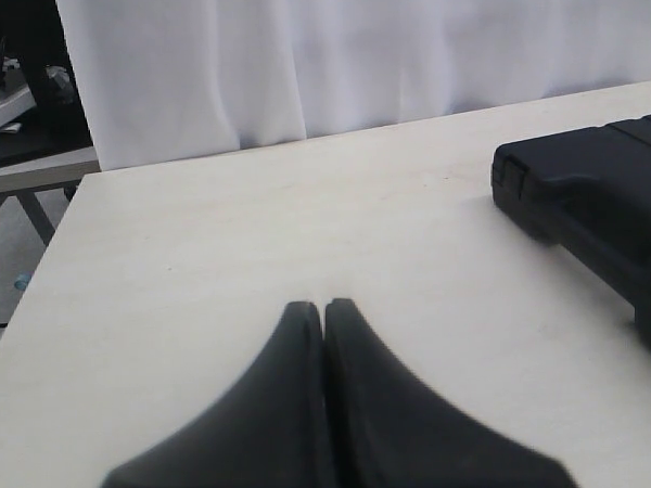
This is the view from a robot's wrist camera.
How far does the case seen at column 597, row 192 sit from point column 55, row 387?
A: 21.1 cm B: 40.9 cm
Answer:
B: 40.9 cm
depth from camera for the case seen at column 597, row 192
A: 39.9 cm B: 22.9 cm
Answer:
A: 39.9 cm
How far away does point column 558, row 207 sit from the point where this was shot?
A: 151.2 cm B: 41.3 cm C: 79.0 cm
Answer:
B: 41.3 cm
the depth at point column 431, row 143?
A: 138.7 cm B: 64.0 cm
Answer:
B: 64.0 cm
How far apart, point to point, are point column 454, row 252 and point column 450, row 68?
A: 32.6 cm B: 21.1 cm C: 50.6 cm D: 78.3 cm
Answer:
A: 32.6 cm
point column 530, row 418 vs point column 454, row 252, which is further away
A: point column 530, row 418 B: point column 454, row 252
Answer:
B: point column 454, row 252
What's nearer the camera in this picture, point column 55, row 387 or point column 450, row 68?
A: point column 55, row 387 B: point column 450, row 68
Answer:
A: point column 55, row 387
